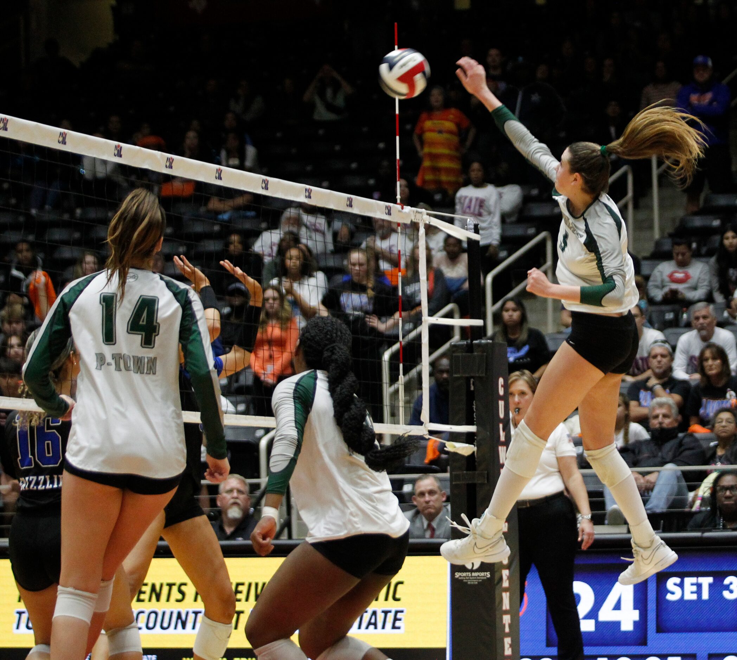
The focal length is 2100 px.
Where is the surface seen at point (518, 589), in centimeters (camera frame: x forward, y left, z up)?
(1099, -79, -136)

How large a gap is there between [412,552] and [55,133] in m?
4.35

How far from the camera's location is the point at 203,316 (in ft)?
26.0

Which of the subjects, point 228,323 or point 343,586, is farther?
point 228,323

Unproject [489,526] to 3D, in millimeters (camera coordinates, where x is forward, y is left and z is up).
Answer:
(9477, -547, -887)

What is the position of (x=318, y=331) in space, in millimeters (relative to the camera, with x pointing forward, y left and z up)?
(8836, 210, -8)

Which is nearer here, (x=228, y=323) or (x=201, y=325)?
(x=201, y=325)

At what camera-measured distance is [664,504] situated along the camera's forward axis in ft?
44.4

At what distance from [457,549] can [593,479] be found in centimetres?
548

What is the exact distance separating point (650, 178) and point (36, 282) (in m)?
14.6

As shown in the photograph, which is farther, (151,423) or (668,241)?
(668,241)

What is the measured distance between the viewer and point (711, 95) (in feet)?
72.9

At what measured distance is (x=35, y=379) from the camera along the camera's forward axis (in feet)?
25.5

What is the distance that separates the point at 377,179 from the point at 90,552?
17.8m

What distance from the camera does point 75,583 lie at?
7473 millimetres

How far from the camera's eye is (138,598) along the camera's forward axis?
521 inches

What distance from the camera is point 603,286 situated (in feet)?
27.9

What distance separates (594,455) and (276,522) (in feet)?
6.04

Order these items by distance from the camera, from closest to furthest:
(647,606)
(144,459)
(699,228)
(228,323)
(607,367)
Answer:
(144,459) < (607,367) < (647,606) < (228,323) < (699,228)

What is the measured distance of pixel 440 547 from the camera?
10.5 m

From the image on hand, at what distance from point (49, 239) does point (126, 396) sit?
48.1 ft

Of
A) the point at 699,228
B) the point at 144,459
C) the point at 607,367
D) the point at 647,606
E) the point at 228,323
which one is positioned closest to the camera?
the point at 144,459

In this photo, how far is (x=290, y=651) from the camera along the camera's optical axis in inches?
323
